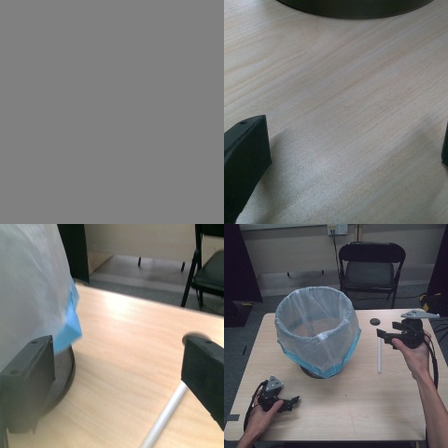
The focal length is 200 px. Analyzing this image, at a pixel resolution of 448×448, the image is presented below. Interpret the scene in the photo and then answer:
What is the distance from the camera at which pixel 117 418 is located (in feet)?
0.938

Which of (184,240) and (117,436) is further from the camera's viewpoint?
(184,240)

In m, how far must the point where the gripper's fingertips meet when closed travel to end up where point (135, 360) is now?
0.249

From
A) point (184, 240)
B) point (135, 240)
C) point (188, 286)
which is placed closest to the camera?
point (188, 286)

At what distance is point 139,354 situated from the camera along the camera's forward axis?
1.206ft

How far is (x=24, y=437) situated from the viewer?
277 millimetres

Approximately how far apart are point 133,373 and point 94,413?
9.1cm

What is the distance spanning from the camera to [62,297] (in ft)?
0.624

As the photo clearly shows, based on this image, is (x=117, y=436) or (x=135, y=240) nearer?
(x=117, y=436)

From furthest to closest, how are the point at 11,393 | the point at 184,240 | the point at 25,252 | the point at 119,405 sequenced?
the point at 184,240
the point at 119,405
the point at 25,252
the point at 11,393

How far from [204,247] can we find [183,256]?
0.594 ft

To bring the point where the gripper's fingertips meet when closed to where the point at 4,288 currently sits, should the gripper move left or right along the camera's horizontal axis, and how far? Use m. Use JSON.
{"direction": "left", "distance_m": 0.081}

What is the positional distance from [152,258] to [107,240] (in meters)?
0.401

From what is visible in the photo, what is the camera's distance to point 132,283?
184.4 centimetres

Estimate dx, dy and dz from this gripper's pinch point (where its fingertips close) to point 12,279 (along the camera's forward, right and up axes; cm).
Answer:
(3.1, -7.5, 5.0)

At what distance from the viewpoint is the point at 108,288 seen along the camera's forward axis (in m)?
1.835

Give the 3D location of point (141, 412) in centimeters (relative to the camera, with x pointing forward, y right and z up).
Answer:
(29.0, 4.1, -10.8)

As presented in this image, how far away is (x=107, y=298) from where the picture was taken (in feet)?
1.658

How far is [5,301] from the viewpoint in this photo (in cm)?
14.7

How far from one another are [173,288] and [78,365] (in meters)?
1.541

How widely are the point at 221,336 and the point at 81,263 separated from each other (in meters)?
1.325

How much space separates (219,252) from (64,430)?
1211 millimetres

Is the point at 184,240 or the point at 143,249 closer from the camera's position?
the point at 184,240

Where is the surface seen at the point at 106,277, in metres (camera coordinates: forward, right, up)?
(1.971, -0.053, 0.567)

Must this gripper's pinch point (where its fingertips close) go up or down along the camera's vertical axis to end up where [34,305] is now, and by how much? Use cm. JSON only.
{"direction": "up", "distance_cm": 3.3}

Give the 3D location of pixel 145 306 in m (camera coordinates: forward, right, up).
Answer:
(0.467, 0.075, 0.067)

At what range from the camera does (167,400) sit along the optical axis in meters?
0.299
